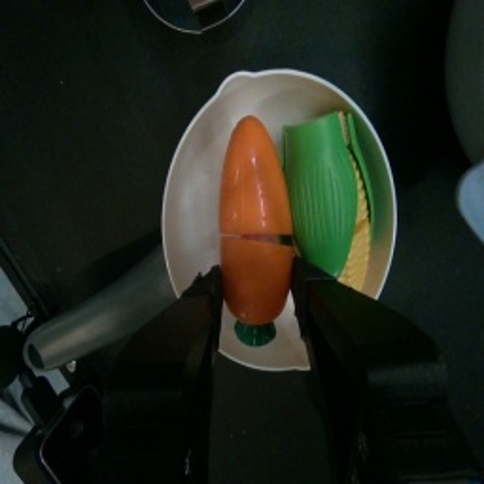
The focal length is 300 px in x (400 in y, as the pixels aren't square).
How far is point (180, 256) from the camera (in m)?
0.17
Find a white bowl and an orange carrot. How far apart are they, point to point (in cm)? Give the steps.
White bowl: pixel (197, 133), depth ≈ 14.9 cm
Orange carrot: pixel (256, 220), depth ≈ 12.3 cm
Gap across the image ≈ 4.5 cm
Depth gap = 14.9 - 12.3 = 2.6 cm
Distance = sqrt(gap across the image^2 + depth gap^2) = sqrt(4.5^2 + 2.6^2) = 5.2 cm
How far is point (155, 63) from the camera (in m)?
0.17
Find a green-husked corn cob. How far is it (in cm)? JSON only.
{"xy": [337, 180], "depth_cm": 13.6}
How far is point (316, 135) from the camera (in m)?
0.14
